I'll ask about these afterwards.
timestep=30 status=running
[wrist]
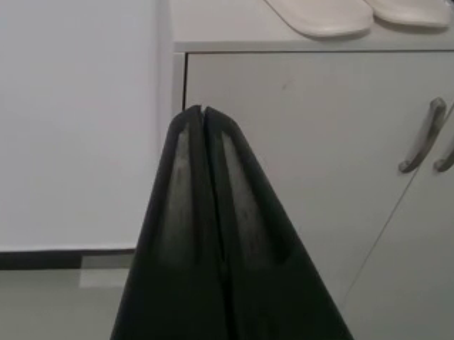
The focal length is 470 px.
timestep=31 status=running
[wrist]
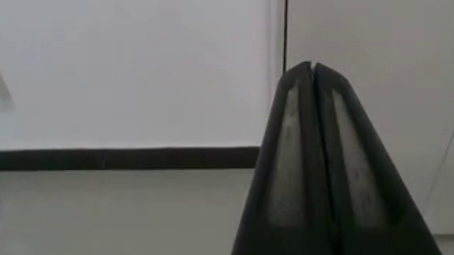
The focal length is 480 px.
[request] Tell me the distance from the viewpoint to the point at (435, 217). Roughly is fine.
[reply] 732 mm
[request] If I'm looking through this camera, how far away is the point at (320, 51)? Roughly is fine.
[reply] 497 mm
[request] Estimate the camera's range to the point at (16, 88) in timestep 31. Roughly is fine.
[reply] 885 mm
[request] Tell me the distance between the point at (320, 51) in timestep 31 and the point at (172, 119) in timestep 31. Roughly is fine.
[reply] 482 mm
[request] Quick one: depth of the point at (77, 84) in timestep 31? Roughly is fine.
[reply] 875 mm
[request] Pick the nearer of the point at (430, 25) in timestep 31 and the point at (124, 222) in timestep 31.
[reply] The point at (430, 25) in timestep 31
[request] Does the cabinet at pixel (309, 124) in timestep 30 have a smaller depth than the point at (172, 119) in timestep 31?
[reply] Yes
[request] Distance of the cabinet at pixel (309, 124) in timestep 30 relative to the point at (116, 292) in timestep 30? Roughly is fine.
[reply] 631 mm
